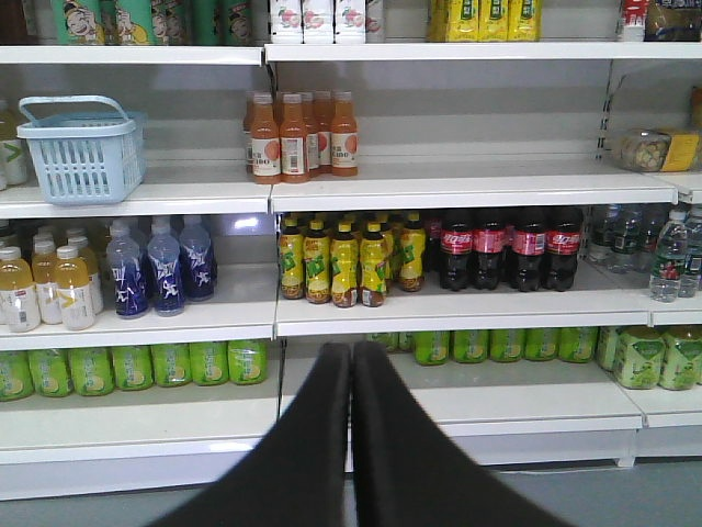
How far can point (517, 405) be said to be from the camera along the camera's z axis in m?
1.364

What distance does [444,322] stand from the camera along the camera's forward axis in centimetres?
127.0

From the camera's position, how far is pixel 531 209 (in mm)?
1354

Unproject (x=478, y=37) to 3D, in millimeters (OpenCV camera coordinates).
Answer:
(273, -437, 1147)

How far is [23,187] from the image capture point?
1.224 metres

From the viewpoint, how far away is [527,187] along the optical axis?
1.206 m

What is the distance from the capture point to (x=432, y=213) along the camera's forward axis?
139.4 centimetres

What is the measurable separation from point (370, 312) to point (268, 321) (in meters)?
0.239

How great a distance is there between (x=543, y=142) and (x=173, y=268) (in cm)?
102.1

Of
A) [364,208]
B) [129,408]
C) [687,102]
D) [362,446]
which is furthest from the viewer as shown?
[687,102]

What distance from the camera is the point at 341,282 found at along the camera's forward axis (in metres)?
1.285

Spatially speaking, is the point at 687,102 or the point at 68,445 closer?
the point at 68,445

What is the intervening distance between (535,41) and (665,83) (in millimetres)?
528

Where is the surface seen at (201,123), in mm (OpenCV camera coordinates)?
(-383, -318, 1420)

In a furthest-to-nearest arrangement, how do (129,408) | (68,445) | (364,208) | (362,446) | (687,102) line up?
(687,102) → (129,408) → (68,445) → (364,208) → (362,446)

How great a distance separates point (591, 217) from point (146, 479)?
1362 mm

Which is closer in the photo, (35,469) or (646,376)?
(35,469)

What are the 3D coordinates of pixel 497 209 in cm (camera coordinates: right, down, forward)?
(37.1, -9.1, 135.7)

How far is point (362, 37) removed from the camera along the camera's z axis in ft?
3.709

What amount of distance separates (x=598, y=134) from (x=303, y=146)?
2.722ft

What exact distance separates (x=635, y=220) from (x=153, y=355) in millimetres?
1327

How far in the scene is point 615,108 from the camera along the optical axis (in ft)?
4.812

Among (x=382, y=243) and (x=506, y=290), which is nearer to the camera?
(x=382, y=243)
